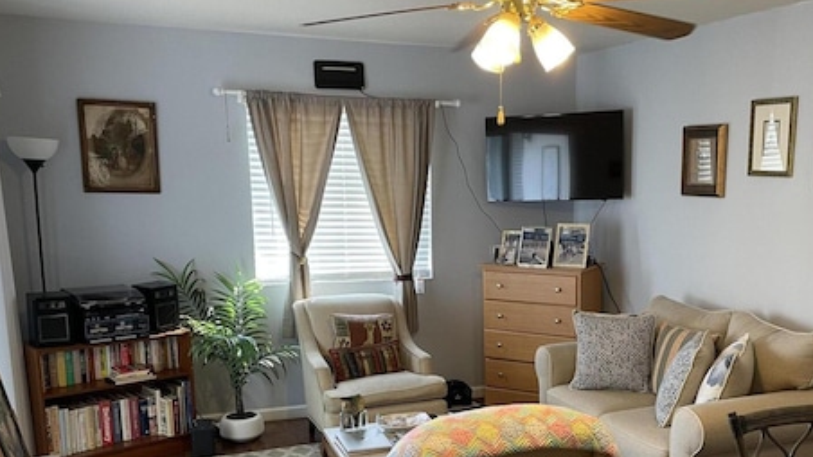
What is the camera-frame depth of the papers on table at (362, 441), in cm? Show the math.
Edge pixels: (333, 442), (387, 436)
True span across the line of sight: about 25.7 cm
Apparent span = sqrt((387 - 333)^2 + (442 - 436)^2) = 54 px
Focal length: about 840 px
Distance = focal length * true span / apparent span = 840 * 25.7 / 54 = 399.8 cm
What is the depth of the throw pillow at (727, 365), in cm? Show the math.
Edge pixels: (743, 334), (743, 396)
True span across the line of sight: about 28.5 cm
Apparent span = 396 - 334 = 62 px
Distance = focal length * true span / apparent span = 840 * 28.5 / 62 = 386.1 cm
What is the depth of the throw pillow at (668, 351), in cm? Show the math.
Edge pixels: (699, 331), (653, 392)
True span across the line of sight: about 41.7 cm
Apparent span = sqrt((699 - 653)^2 + (392 - 331)^2) = 76 px
Distance = focal length * true span / apparent span = 840 * 41.7 / 76 = 460.9 cm
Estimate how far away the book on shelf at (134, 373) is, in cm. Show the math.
Edge pixels: (106, 379), (155, 372)
True span across the line of sight: about 29.0 cm
Apparent span = sqrt((155 - 106)^2 + (379 - 372)^2) = 49 px
Distance = focal length * true span / apparent span = 840 * 29.0 / 49 = 497.1 cm
